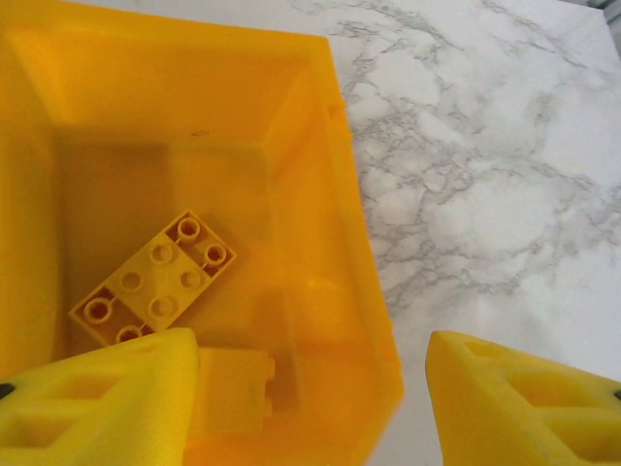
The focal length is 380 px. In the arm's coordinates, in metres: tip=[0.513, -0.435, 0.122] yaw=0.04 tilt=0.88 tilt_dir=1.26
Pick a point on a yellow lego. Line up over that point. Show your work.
Yellow lego: pixel (153, 286)
Where the gripper would land: (249, 346)
Error right in the image ≈ -0.039 m
Error up in the image ≈ 0.024 m
Image right, in the arm's axes = (cos(yaw), sin(yaw)) = (cos(0.04), sin(0.04)) = (0.999, 0.040)
Image up, in the arm's axes = (-sin(yaw), cos(yaw)) = (-0.040, 0.999)
Move = error right * image right + error up * image up = -0.039 * (0.999, 0.040) + 0.024 * (-0.040, 0.999) = (-0.040, 0.022) m
Goal = tip + move = (0.513, -0.435) + (-0.040, 0.022) = (0.473, -0.413) m
Distance to move = sqrt((-0.040)^2 + 0.022^2) = 0.046 m
Lined up already (within 0.02 m)? 0.046 >= 0.02, so no
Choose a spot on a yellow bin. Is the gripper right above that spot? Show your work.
Yellow bin: pixel (139, 120)
Where the gripper would land: (249, 346)
Error right in the image ≈ -0.055 m
Error up in the image ≈ 0.099 m
Image right, in the arm's axes = (cos(yaw), sin(yaw)) = (cos(0.04), sin(0.04)) = (0.999, 0.040)
Image up, in the arm's axes = (-sin(yaw), cos(yaw)) = (-0.040, 0.999)
Move = error right * image right + error up * image up = -0.055 * (0.999, 0.040) + 0.099 * (-0.040, 0.999) = (-0.059, 0.097) m
Goal = tip + move = (0.513, -0.435) + (-0.059, 0.097) = (0.454, -0.338) m
Distance to move = sqrt((-0.059)^2 + 0.097^2) = 0.114 m
Lined up (within 0.02 m)? 0.114 >= 0.02, so no
